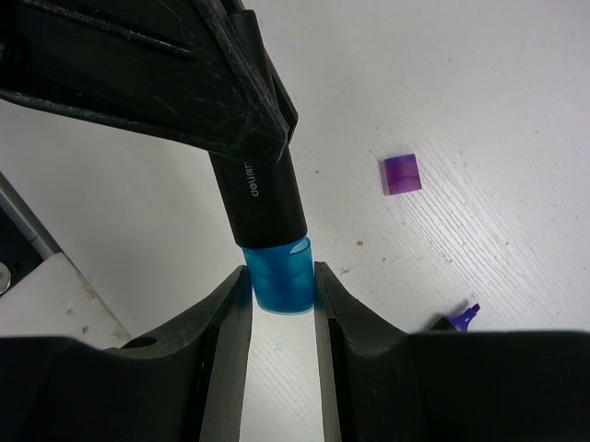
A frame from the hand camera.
Is the blue cap at pixel (277,267) in front of the point at (51,315), as seen from the camera? -> Yes.
Check if the short black highlighter at pixel (263,198) is closer to camera than the point at (181,44). -> No.
How far away does the point at (33,243) sit from the point where this was shot? -> 31.0 cm.
Guess how far the point at (362,62) is from the lens. -> 30.7 cm.
distance camera the point at (70,72) -> 9.4 cm.
From this vantage point, how far off is the point at (511,75)? -> 30.6 cm.
Let me know the depth of the point at (433,56). -> 30.6 cm.
